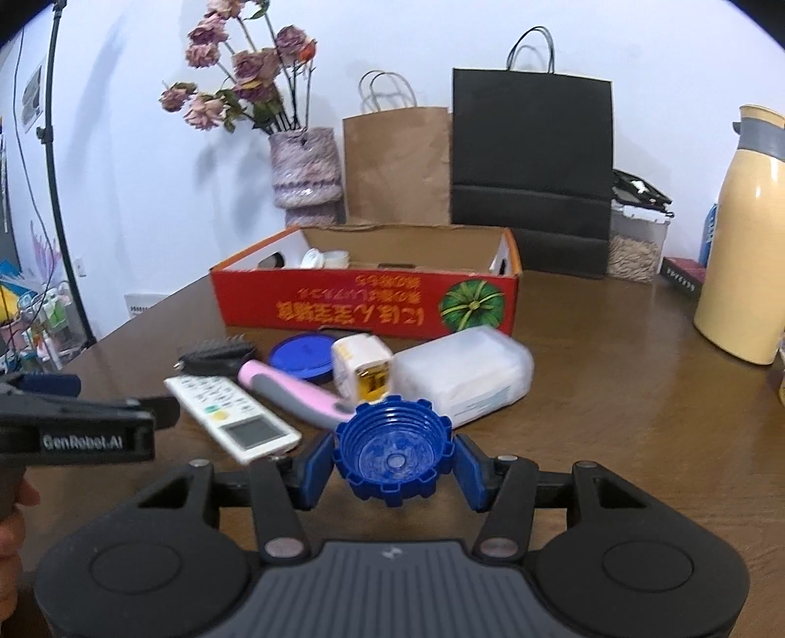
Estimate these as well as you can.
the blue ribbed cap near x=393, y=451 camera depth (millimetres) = 142
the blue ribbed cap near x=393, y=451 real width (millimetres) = 46
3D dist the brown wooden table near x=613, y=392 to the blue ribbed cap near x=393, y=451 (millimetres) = 221
